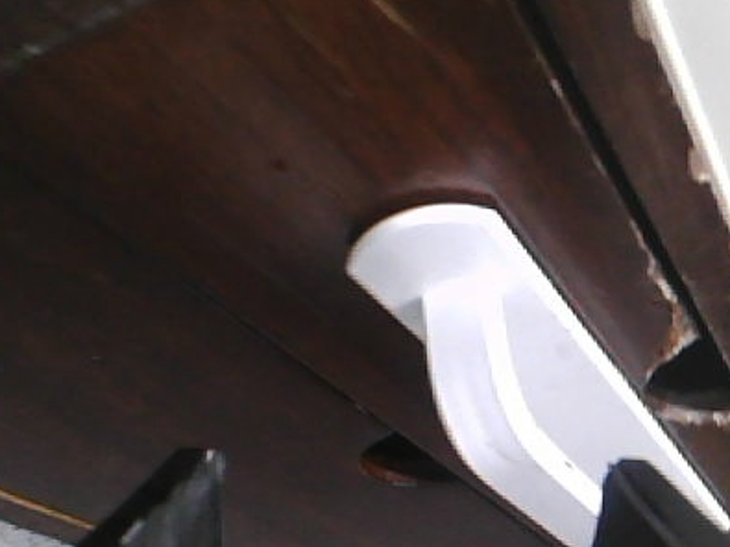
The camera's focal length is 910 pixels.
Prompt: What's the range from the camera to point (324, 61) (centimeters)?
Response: 12.8

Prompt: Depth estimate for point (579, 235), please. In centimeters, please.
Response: 16.4

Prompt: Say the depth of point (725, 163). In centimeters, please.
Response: 16.1

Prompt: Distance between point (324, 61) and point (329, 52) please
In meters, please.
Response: 0.002

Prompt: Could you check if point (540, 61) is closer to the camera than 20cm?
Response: yes

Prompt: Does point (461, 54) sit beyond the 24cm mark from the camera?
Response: no

